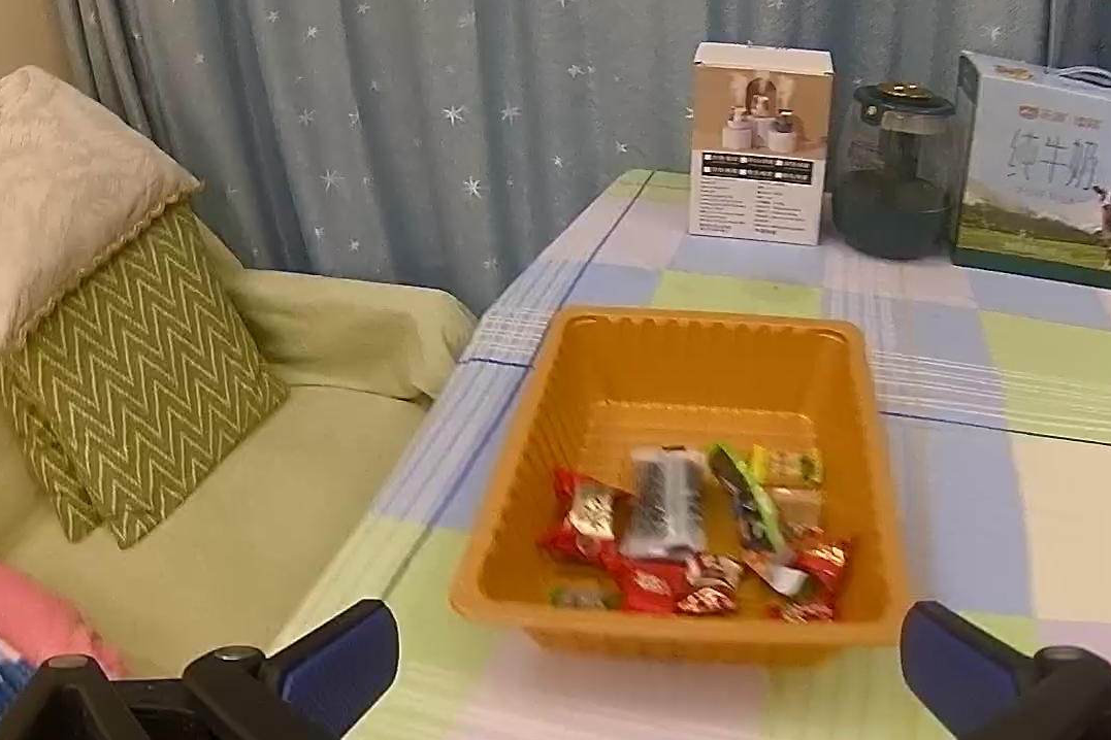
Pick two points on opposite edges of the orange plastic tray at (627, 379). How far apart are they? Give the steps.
Actual span ≈ 21.0 cm
Edges: (493, 475), (892, 497)
Span in pixels = √((892 - 493)² + (497 - 475)²) = 400 px
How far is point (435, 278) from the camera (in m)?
1.207
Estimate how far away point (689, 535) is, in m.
0.423
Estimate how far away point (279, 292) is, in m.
1.092
